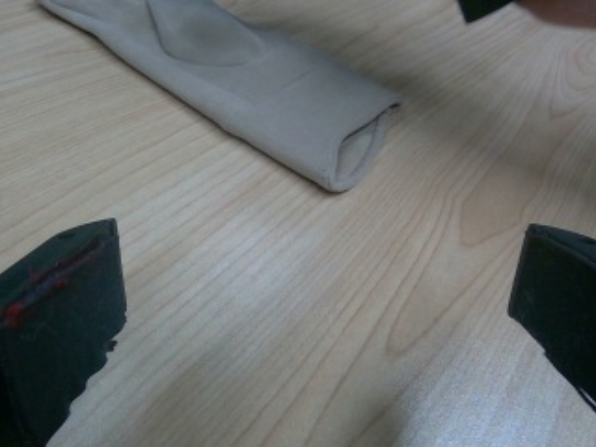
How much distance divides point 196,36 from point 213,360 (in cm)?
19.1

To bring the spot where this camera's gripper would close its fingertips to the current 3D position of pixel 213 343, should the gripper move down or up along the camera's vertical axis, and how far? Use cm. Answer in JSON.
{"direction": "down", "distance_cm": 2.8}

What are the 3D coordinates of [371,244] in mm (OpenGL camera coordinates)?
(27, -8, -154)

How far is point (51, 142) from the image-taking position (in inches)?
6.60

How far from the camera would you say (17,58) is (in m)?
0.21

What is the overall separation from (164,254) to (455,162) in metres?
0.14

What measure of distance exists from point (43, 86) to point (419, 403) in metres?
0.21

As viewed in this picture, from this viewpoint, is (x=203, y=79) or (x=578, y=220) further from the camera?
(x=203, y=79)

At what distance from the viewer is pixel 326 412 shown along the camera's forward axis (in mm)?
111

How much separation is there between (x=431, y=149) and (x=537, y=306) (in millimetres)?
127

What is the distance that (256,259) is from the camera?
0.14 meters

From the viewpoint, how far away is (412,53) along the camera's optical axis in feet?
0.87

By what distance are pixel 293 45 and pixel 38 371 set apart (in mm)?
239

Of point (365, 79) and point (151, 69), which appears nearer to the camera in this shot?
point (151, 69)

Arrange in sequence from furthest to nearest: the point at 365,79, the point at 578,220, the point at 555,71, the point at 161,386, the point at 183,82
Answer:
the point at 555,71 > the point at 365,79 > the point at 183,82 > the point at 578,220 > the point at 161,386

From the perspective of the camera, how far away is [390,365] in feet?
0.40

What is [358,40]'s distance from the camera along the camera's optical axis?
269 millimetres

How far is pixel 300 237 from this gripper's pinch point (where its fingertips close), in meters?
0.04

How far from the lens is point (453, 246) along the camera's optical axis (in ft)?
0.52

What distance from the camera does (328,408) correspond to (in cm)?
11.2

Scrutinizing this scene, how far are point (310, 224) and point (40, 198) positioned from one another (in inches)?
4.04

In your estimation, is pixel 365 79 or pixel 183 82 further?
pixel 365 79

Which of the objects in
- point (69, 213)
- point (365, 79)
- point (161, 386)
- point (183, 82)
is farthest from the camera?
point (365, 79)

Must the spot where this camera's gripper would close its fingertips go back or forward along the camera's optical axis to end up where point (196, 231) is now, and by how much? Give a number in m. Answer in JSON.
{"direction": "forward", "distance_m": 0.033}

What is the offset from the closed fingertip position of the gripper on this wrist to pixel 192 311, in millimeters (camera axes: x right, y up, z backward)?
(-37, -20, -12)

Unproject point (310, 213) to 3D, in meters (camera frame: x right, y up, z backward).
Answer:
(0.005, 0.004, -0.160)

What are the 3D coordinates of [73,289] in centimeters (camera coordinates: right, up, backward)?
(-3.8, -1.1, -6.7)
